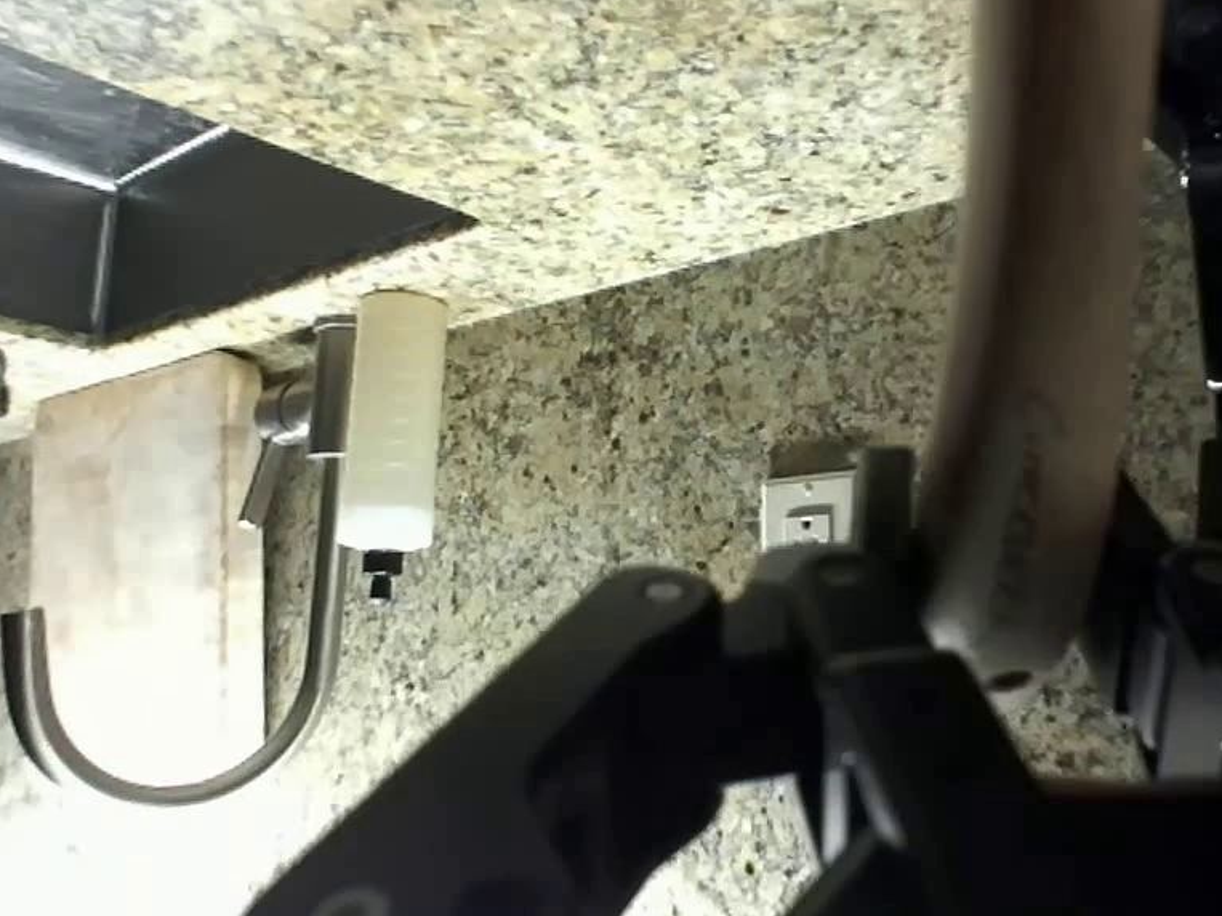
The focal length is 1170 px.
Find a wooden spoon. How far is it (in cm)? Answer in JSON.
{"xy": [1064, 199], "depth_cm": 13.0}
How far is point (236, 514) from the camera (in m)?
0.971
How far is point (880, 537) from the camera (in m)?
0.143
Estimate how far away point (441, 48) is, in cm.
49.9
